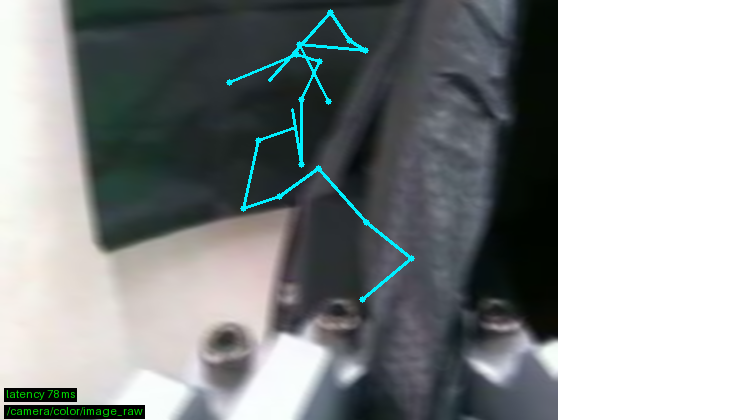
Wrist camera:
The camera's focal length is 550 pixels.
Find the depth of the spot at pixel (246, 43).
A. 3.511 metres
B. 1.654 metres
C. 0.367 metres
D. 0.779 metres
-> C
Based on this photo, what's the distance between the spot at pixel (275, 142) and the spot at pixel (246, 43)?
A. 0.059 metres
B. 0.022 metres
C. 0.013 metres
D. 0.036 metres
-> A
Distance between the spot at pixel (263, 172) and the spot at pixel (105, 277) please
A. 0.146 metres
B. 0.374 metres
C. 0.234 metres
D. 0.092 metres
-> A
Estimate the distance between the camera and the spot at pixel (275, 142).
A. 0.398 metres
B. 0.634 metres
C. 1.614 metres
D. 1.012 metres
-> A
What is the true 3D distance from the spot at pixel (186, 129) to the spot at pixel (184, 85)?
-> 0.023 metres
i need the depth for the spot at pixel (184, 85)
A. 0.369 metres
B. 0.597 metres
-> A
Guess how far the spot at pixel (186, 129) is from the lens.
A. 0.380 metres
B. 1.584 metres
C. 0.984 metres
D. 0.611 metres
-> A
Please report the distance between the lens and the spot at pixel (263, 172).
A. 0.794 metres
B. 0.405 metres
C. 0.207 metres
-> B
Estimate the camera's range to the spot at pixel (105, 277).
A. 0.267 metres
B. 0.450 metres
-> B
